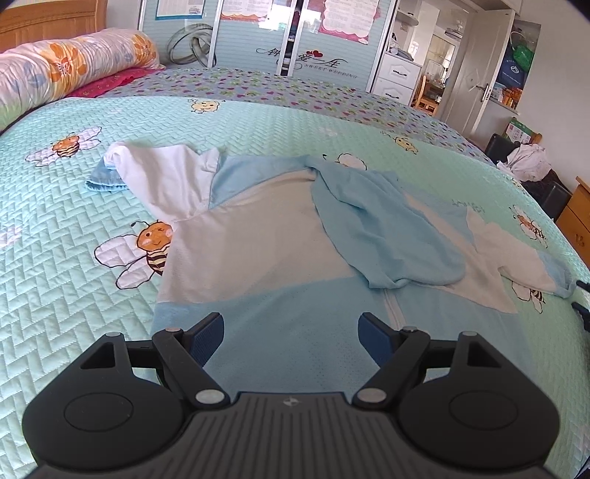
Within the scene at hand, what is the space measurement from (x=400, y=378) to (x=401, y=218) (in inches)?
13.20

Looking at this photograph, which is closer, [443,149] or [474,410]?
[474,410]

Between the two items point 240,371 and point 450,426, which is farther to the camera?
point 240,371

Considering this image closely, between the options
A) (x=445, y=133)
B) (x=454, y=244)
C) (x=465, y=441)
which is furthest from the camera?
(x=445, y=133)

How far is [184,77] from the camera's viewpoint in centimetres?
94.1

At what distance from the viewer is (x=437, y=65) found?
402.0 centimetres

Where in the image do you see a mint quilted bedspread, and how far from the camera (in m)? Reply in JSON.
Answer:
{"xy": [74, 228], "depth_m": 0.256}

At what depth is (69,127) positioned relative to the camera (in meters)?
0.45

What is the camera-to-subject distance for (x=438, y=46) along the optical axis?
12.067 feet

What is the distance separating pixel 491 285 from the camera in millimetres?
317

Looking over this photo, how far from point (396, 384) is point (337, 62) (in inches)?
94.84

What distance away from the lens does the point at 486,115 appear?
1890 mm

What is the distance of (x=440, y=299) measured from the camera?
278mm

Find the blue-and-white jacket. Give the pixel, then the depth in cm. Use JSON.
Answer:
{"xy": [266, 236], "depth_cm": 30.1}

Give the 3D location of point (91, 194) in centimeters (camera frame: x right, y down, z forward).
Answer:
(-27.7, -7.8, 30.2)

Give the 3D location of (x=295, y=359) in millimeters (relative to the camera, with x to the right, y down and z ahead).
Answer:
(4, 85, 202)

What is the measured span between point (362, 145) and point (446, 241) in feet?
1.14

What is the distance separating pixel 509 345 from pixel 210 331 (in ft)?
1.11

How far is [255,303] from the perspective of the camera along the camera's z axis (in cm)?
23.4

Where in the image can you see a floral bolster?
(70, 63)
